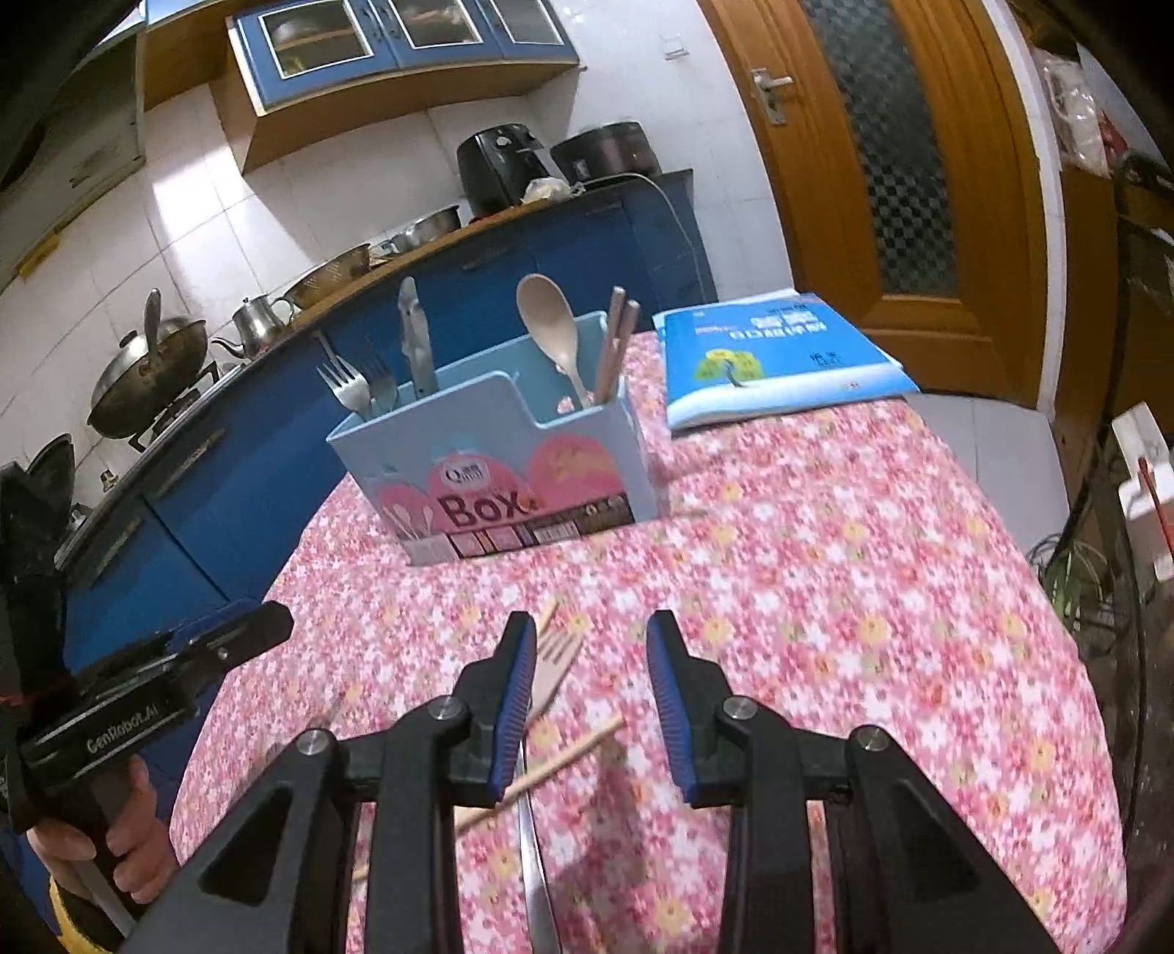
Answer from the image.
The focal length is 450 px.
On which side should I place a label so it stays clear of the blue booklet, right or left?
Left

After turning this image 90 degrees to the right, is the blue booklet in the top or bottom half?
Bottom

